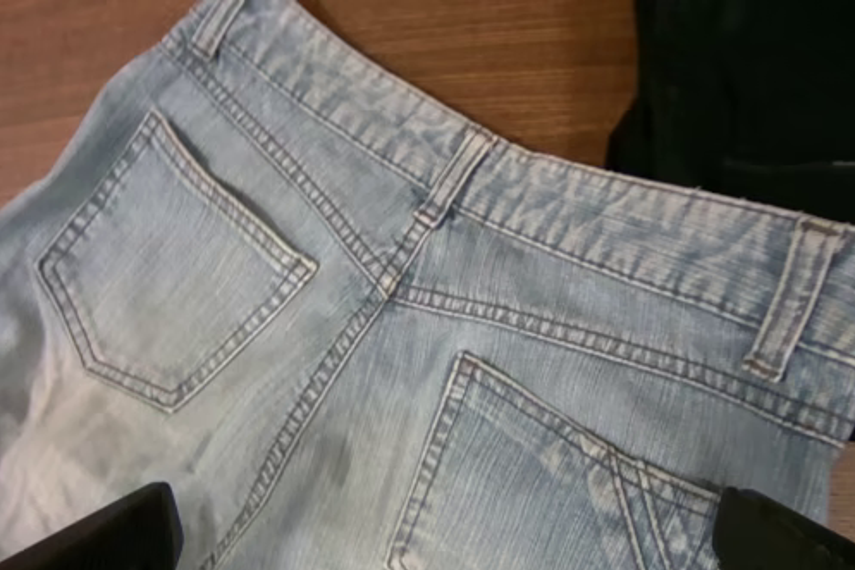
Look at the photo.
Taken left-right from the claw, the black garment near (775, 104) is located 12cm right.
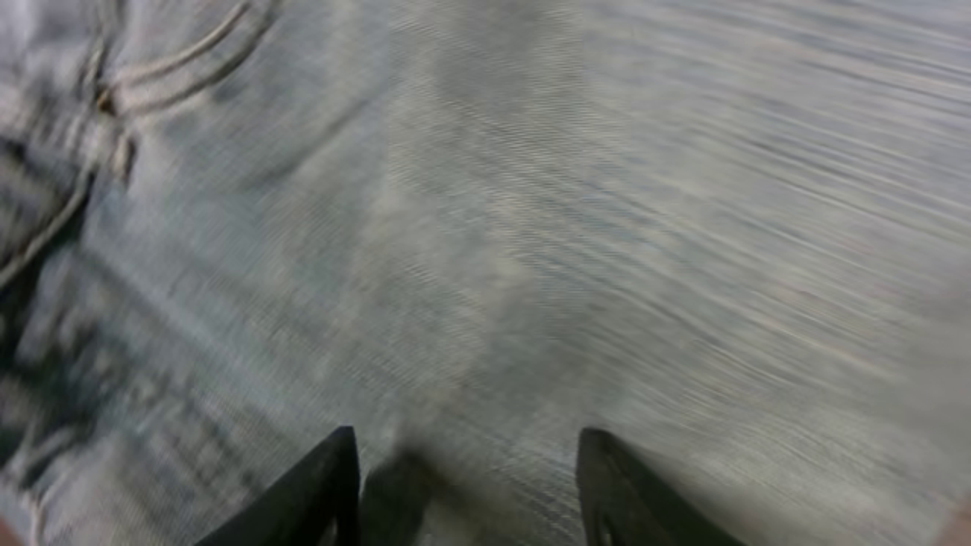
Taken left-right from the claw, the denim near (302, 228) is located 5cm left.
